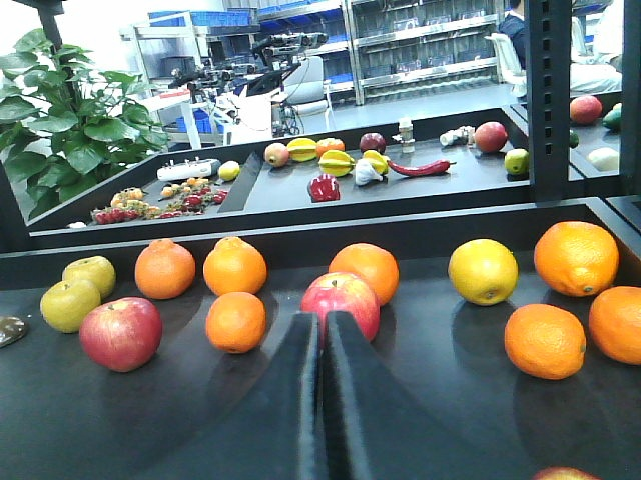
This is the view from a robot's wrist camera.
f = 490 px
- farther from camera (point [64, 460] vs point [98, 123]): Point [98, 123].
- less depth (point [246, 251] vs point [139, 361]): Point [139, 361].
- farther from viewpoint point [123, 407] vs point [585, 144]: Point [585, 144].
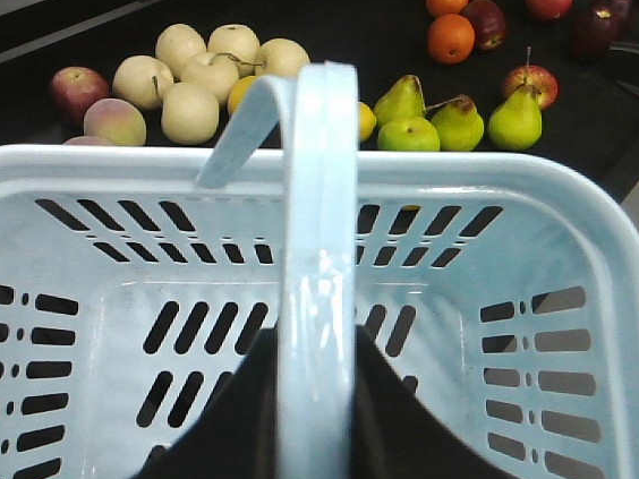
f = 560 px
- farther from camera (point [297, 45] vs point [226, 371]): Point [297, 45].
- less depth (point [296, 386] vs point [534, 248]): Point [296, 386].
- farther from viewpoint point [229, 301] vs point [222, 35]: Point [222, 35].
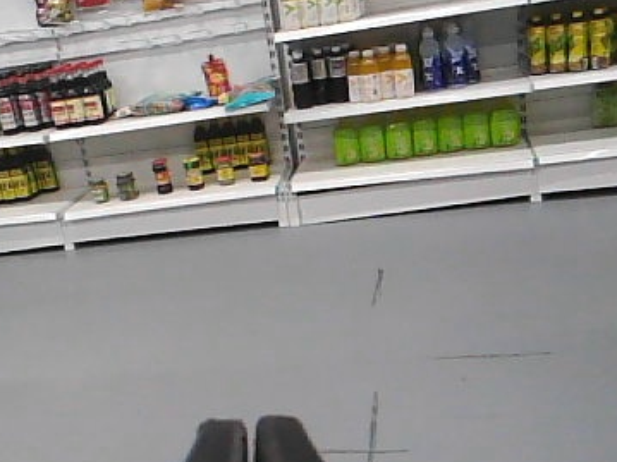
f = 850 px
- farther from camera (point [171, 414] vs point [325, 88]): Point [325, 88].
